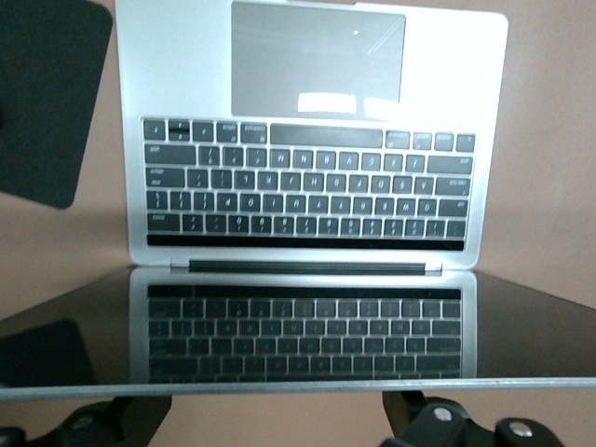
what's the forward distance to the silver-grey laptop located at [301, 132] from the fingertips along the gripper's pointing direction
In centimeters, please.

Estimated 13.7 centimeters.

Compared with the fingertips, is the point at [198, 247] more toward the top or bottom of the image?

The point at [198, 247] is closer to the top edge than the fingertips.

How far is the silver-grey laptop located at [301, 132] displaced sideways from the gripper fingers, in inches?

Approximately 0.4 inches to the right.

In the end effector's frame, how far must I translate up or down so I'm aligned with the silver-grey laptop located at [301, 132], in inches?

Move the gripper 5.0 inches up.

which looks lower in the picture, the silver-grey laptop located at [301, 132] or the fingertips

The fingertips are lower in the picture.

